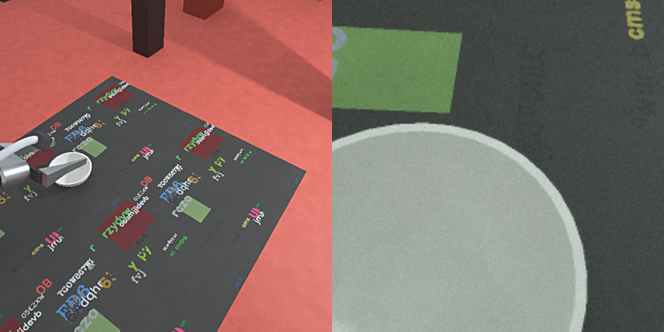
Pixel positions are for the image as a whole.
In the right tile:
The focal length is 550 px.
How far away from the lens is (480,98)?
0.749ft

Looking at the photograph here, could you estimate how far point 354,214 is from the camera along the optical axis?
0.189 meters

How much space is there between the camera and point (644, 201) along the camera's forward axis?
0.202 m

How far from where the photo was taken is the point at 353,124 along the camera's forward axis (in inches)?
8.75

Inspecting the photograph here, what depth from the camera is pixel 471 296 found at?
18.3 centimetres

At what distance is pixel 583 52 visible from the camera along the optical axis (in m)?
0.241
